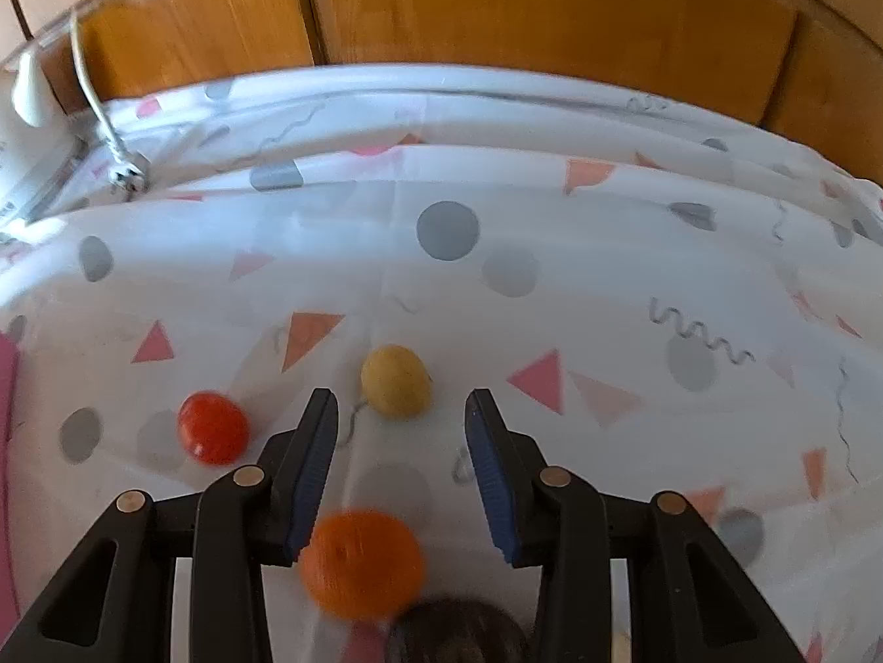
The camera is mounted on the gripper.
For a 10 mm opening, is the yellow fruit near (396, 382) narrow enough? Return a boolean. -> false
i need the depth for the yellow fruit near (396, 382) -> 143 mm
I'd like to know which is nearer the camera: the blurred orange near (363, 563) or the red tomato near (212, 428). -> the blurred orange
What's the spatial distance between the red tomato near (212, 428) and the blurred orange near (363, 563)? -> 75 mm
